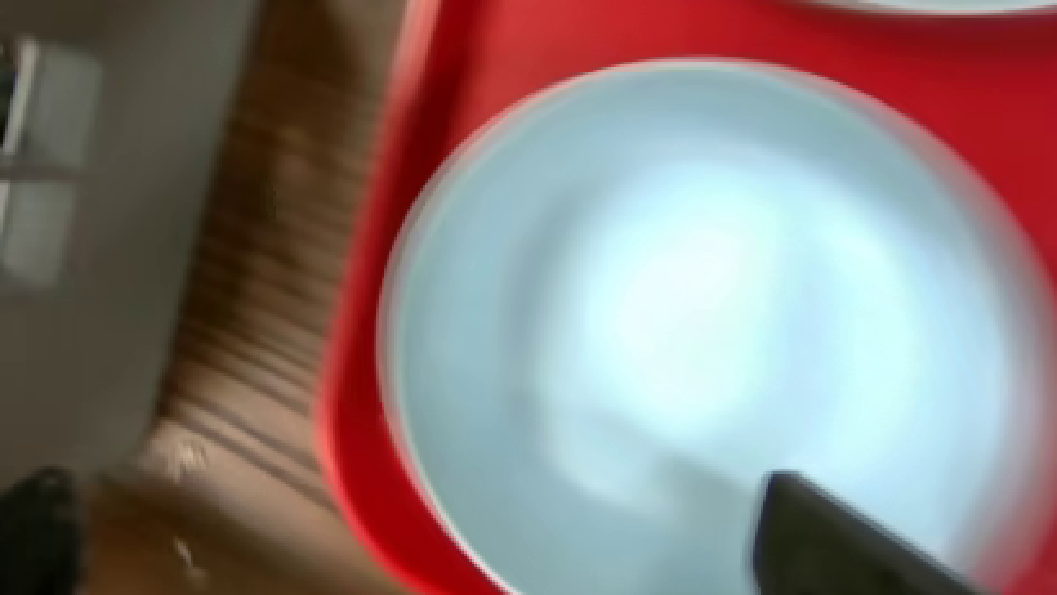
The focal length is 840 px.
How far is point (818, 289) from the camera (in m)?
0.188
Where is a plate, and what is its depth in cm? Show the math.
Position in the image: (715, 284)
Edges: (402, 452), (1027, 255)
Size in pixels = √((1027 − 402)² + (452 − 255)²) = 655 px
Real size ≈ 14.1 cm
Distance = focal length × real size ÷ size in pixels = 840 × 14.1 ÷ 655 = 18.1 cm
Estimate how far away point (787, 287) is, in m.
0.190
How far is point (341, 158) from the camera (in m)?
0.230
